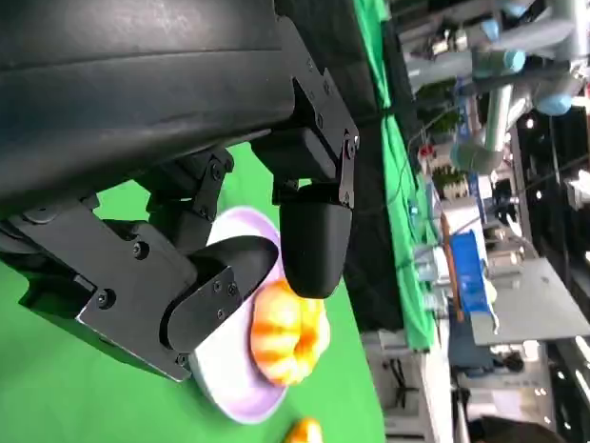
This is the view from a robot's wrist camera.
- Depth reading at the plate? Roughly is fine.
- 33 centimetres, roughly.
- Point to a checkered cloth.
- This image doesn't seem to have a checkered cloth in it.
